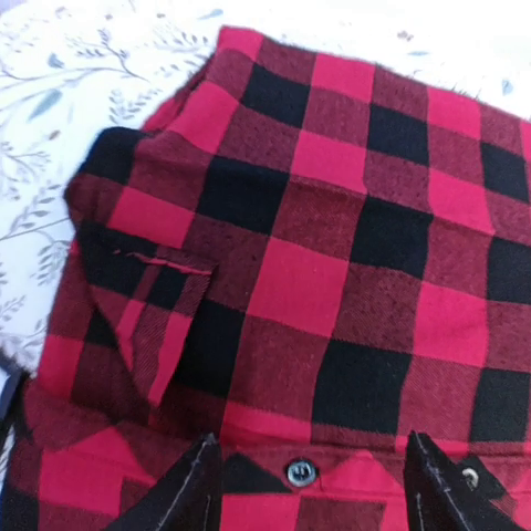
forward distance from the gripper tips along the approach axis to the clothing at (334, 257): 10.4 centimeters
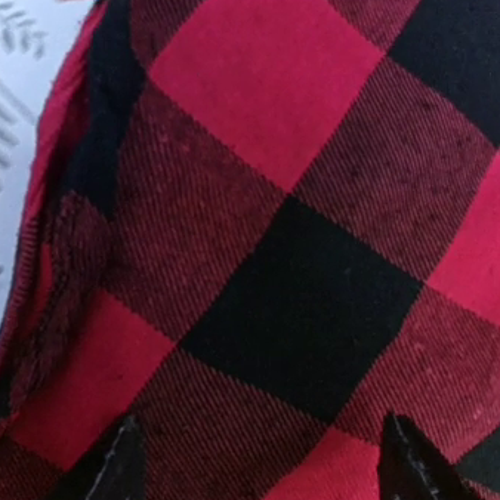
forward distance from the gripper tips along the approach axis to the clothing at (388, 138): 3.8 centimeters
